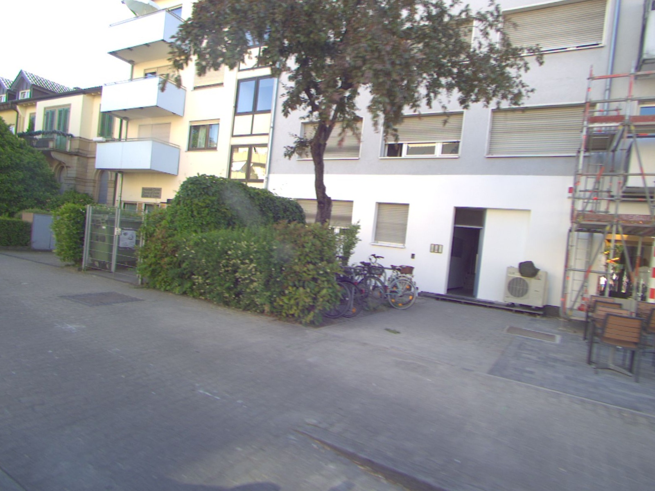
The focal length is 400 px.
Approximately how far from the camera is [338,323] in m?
7.15

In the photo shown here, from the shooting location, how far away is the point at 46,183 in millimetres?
18993

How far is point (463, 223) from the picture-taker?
12571 millimetres

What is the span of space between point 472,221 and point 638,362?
21.4 feet

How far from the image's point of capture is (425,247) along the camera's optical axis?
42.2ft

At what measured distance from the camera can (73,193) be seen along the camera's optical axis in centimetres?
1965

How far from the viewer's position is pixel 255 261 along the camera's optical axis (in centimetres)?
680

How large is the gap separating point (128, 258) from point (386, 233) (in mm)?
7924

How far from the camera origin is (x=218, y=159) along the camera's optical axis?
17849 mm

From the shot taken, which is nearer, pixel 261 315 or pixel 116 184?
pixel 261 315

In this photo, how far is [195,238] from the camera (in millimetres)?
7776

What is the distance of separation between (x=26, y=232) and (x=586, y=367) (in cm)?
1559

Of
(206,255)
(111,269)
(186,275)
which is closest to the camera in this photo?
(206,255)

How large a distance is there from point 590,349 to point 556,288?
4.16 m

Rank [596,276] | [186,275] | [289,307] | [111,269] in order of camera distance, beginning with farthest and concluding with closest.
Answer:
[596,276]
[111,269]
[186,275]
[289,307]

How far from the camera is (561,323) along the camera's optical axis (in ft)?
32.0

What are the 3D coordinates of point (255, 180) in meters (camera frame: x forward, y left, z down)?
(16.86, 2.99, -2.59)

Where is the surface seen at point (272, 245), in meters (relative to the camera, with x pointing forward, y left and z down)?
(6.95, 0.95, 0.00)

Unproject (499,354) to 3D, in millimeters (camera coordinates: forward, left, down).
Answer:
(6120, -2634, 1604)

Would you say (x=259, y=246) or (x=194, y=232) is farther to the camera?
(x=194, y=232)

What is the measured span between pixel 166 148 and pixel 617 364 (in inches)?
711

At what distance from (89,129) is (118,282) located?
58.8 ft
